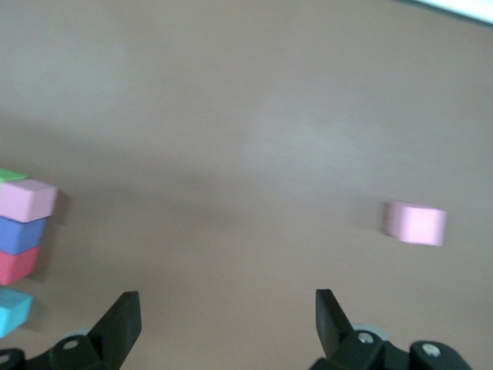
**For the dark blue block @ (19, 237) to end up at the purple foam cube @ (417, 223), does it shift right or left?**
right

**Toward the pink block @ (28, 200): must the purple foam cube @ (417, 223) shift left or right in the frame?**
left

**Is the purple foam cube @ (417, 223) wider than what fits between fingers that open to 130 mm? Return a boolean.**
false

